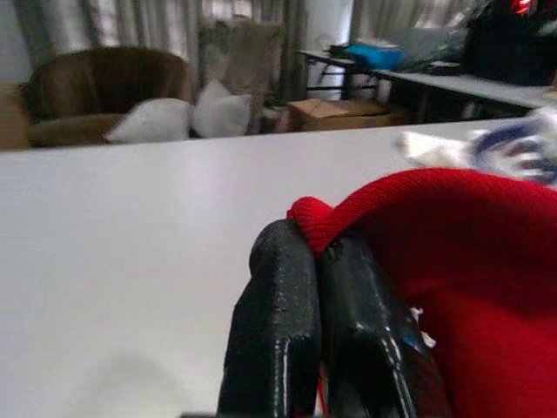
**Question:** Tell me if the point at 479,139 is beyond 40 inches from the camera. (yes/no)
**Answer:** No

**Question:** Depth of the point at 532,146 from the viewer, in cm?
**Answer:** Its depth is about 45.8 centimeters.

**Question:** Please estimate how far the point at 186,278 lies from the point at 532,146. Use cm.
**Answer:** approx 46.1 centimeters

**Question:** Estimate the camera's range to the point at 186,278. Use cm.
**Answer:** Roughly 28.2 centimeters from the viewpoint.

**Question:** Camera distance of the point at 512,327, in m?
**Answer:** Close to 0.085 meters.

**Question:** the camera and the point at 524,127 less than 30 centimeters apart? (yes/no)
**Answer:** No

